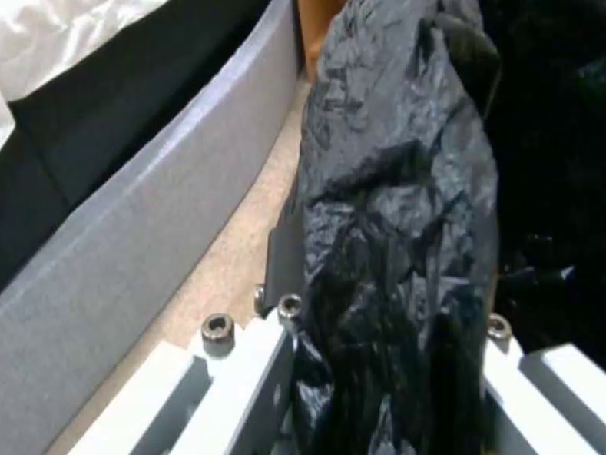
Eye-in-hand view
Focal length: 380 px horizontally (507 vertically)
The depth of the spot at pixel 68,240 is 46.8 centimeters.
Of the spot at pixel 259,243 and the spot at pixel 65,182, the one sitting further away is the spot at pixel 259,243.
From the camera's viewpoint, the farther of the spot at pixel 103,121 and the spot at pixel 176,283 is the spot at pixel 176,283.
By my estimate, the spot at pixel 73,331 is 48.7 centimeters from the camera.
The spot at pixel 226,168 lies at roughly 69.6 centimeters from the camera.
